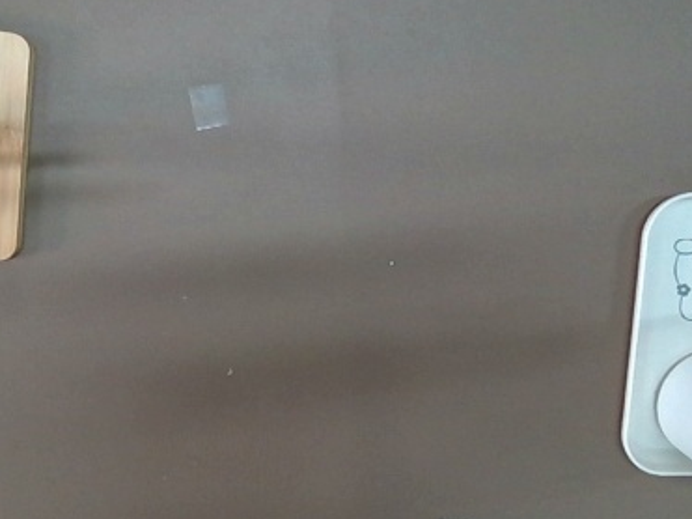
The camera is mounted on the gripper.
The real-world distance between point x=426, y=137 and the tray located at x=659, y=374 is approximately 25.8 centimetres.
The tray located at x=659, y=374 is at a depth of 57.8 centimetres.
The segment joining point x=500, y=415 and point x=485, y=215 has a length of 15.6 centimetres.
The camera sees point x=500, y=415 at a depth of 57.1 centimetres.
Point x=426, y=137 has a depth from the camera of 52.9 centimetres.
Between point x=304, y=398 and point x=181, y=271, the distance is 13.4 centimetres.
